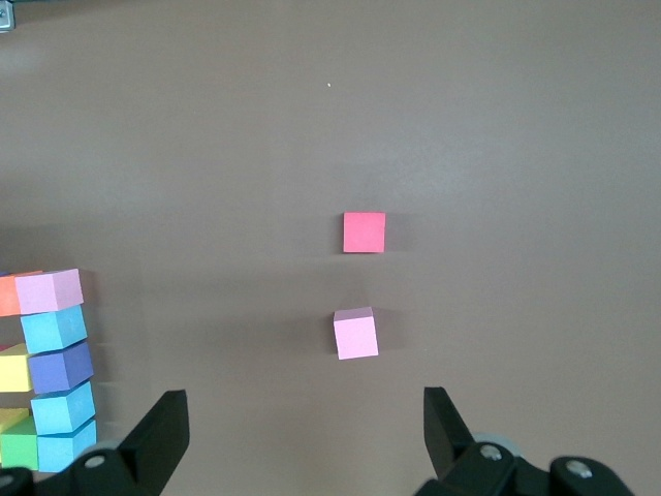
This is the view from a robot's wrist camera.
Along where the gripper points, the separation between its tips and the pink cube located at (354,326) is seventeen inches.
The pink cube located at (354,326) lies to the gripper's right.
